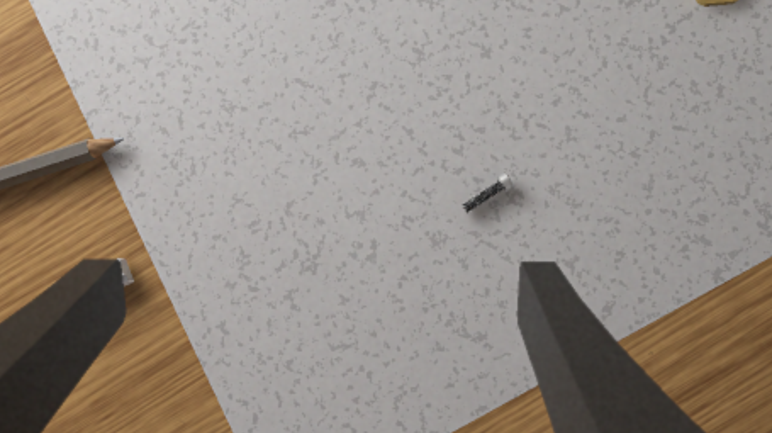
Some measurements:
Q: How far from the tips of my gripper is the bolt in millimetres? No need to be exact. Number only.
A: 180
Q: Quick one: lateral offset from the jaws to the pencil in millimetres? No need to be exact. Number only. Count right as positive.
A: -156
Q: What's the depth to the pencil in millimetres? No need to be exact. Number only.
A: 335
